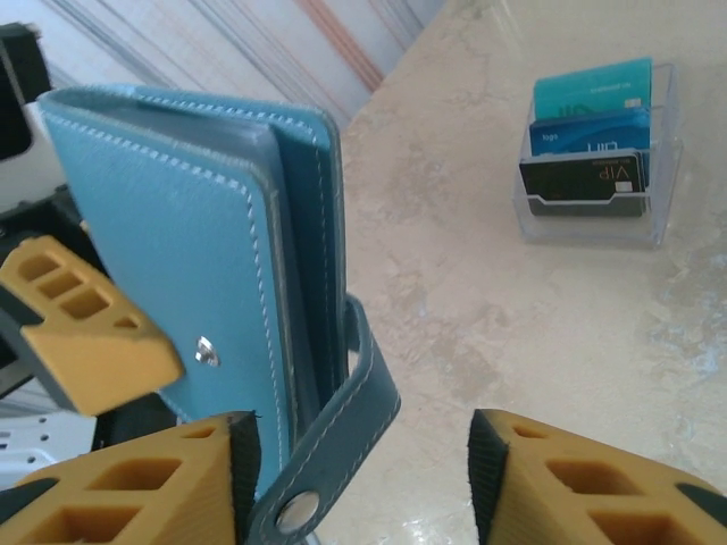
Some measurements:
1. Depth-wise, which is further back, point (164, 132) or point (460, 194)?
point (460, 194)
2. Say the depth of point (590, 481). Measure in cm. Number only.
7.1
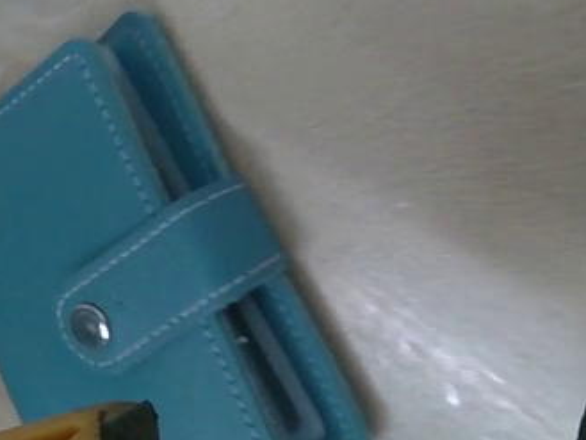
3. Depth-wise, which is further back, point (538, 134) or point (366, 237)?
point (366, 237)
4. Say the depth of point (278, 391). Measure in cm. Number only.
14.4
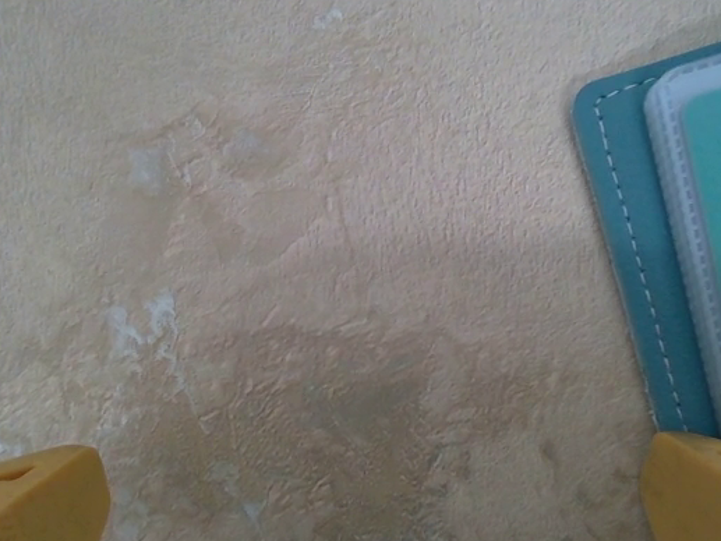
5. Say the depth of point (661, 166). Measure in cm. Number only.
8.7
